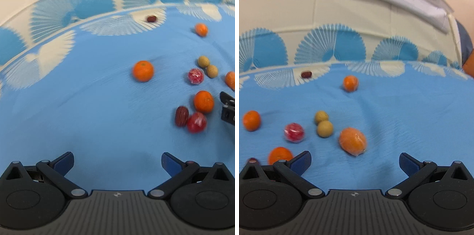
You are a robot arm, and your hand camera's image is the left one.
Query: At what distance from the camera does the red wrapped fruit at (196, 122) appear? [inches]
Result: 6.9 in
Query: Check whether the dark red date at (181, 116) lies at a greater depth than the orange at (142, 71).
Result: no
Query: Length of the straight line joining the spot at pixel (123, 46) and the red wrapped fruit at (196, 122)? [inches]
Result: 9.3 in
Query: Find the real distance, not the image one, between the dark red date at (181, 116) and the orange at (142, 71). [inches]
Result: 3.9 in
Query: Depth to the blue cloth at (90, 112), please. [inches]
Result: 9.3 in
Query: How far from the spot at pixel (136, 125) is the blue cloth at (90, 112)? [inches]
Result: 3.4 in
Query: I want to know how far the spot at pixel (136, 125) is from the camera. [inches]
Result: 8.3 in
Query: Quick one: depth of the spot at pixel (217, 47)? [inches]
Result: 9.4 in
